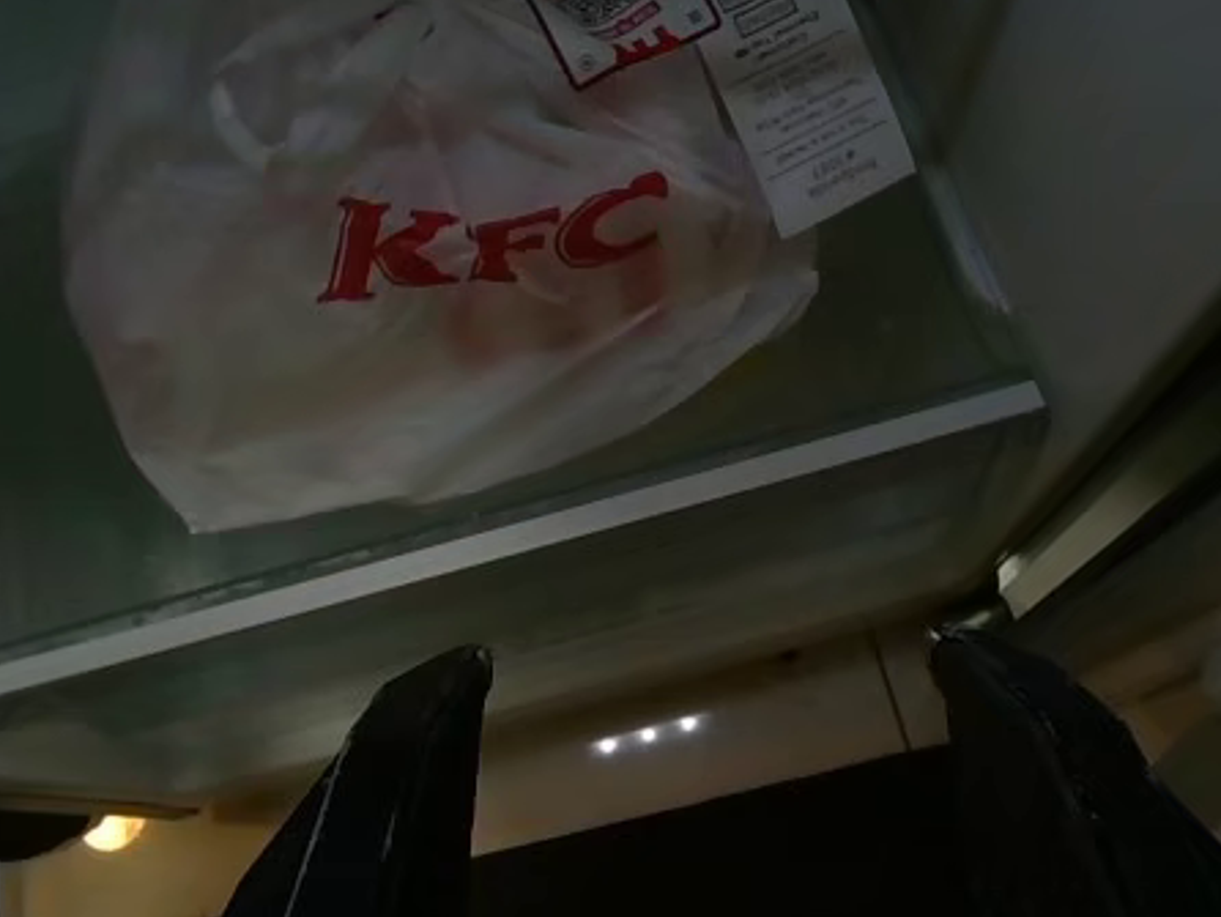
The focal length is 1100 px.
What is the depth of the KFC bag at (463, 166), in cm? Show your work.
True size ≈ 20.4 cm
Opposite edges: (69, 292), (711, 88)
Size in the image = √((711 - 69)² + (292 - 88)²) = 674 px
Distance from the camera = focal length · true size / size in the image = 1100 · 20.4 / 674 = 33.3 cm
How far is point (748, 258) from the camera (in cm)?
35.2
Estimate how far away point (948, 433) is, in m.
0.381
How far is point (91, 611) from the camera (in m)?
0.402
